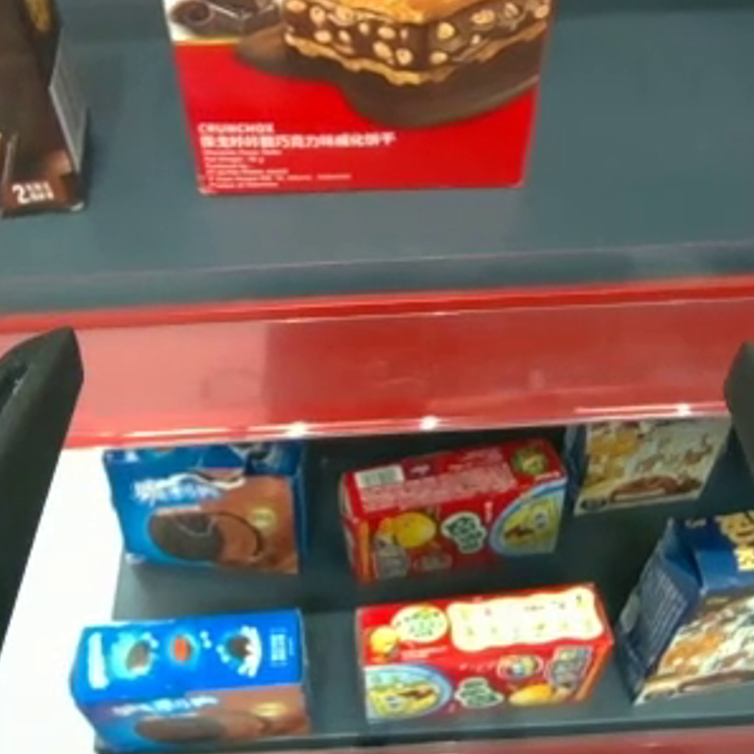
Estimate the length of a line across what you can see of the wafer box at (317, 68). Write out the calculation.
Real size ≈ 8.8 cm
Endpoints: (178, 68), (539, 68)
Size in pixels = 539 - 178 = 361 px
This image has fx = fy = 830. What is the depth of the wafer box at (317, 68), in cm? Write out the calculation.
Depth = focal length × real size / size in pixels = 830 × 8.8 / 361 = 20.2 cm
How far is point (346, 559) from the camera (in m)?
0.561
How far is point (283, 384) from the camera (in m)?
0.215
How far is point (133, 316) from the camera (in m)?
0.210
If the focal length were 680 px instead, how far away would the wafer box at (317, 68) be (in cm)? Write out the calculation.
Depth = focal length × real size / size in pixels = 680 × 8.8 / 361 = 16.6 cm
